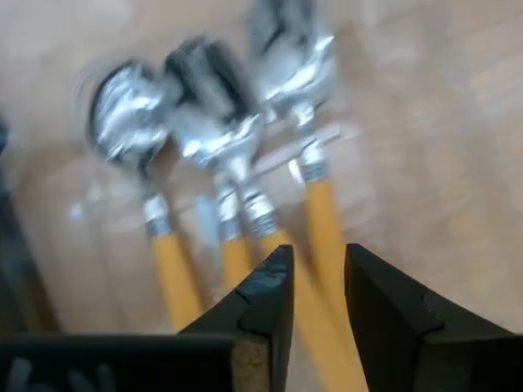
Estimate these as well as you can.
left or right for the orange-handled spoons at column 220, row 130 left
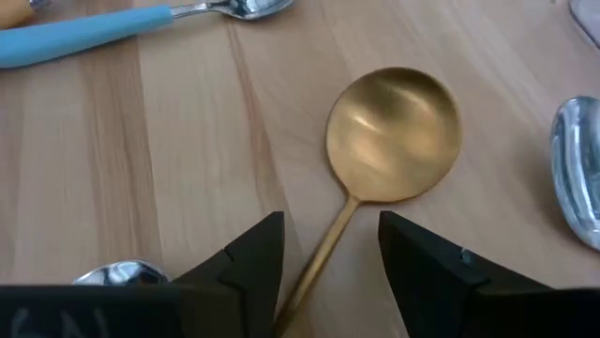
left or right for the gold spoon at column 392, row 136 right
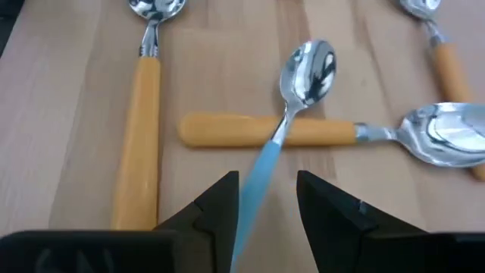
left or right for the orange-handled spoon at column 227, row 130 left
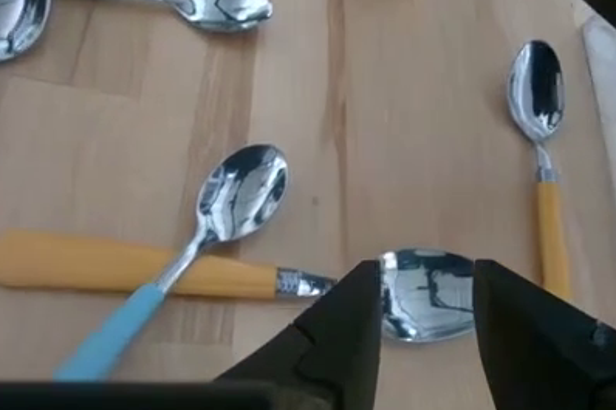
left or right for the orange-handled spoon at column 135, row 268 left
